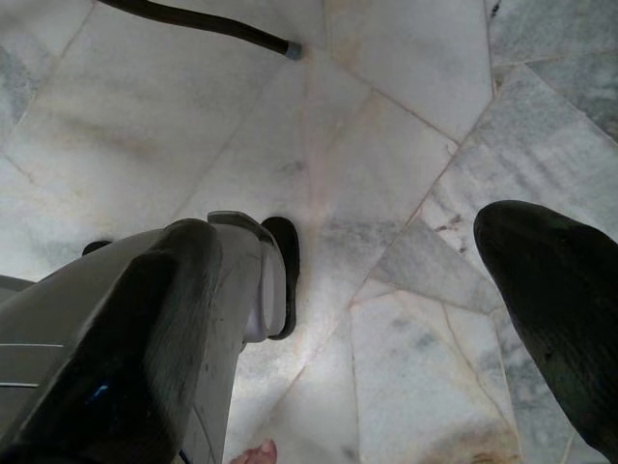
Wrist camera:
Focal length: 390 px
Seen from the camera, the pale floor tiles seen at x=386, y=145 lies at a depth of 0.626 m.
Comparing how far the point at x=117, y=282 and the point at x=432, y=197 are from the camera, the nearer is the point at x=117, y=282.
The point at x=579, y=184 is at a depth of 0.620 m.
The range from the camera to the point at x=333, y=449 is 0.644 m.
